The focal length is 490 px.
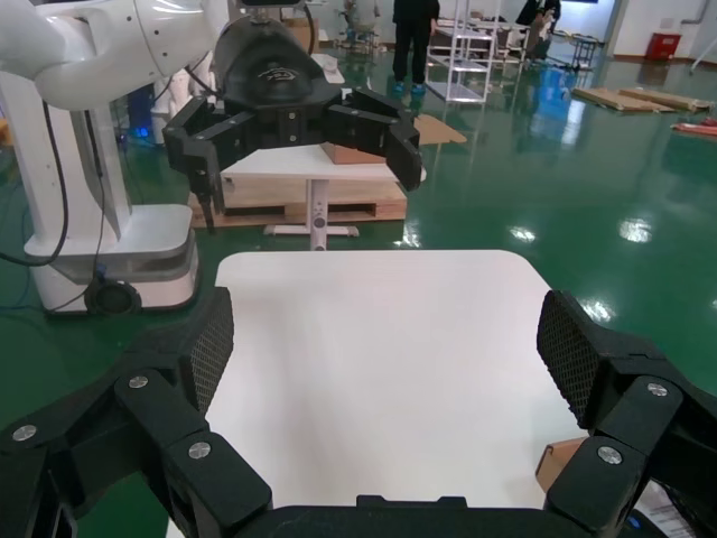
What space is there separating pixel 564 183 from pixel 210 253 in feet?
7.27

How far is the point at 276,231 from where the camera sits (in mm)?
2416

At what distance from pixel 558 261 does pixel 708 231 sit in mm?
947

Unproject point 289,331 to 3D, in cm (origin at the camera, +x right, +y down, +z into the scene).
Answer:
(-10.3, 9.3, 72.9)

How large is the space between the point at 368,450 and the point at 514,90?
5.35 metres

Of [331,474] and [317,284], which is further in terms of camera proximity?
[317,284]

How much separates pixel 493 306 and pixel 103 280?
1502mm

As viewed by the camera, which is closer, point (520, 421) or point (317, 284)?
point (520, 421)

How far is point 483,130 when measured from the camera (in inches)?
158.07

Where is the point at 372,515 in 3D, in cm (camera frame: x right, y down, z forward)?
(0.2, 3.4, 6.7)

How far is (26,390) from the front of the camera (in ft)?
5.04

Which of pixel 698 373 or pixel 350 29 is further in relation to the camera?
pixel 350 29

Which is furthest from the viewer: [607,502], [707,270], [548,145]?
[548,145]

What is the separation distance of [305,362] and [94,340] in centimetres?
138.9

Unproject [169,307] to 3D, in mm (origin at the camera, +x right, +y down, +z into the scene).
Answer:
(-745, 153, 1925)

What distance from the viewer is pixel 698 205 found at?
2.82 m

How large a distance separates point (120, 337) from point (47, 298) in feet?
1.11

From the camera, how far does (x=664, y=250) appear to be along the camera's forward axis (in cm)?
238.7

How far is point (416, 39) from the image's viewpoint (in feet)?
14.36

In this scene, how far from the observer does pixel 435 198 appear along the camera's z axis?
9.539ft

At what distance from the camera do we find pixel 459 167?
334.6 centimetres

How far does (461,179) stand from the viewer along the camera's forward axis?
3.14 meters

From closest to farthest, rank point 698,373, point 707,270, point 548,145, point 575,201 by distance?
point 698,373 < point 707,270 < point 575,201 < point 548,145
